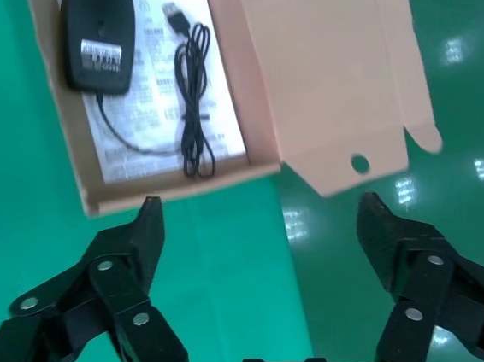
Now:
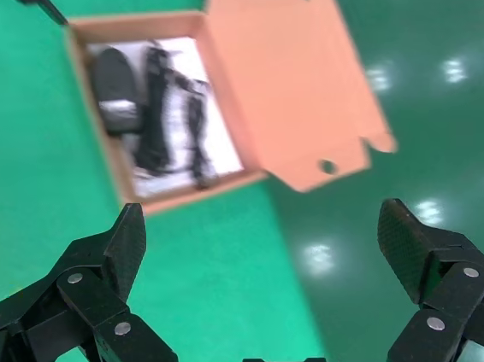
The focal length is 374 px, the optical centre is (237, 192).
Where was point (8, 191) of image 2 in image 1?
out of view
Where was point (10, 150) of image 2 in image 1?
out of view
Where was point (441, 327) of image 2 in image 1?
on the gripper
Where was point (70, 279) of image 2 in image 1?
on the gripper
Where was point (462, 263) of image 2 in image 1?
on the gripper
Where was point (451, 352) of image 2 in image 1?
on the gripper
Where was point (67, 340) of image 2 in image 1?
on the gripper
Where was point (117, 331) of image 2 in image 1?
on the gripper
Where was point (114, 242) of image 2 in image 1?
on the gripper
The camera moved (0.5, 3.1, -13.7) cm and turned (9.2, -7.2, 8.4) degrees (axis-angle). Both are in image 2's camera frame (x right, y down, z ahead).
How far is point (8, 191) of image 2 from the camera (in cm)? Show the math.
Match in image 1: out of view, so can't triangulate
Estimated depth ≈ 40.0 cm
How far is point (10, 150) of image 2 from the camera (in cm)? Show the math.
Match in image 1: out of view, so can't triangulate
Estimated depth ≈ 41.3 cm
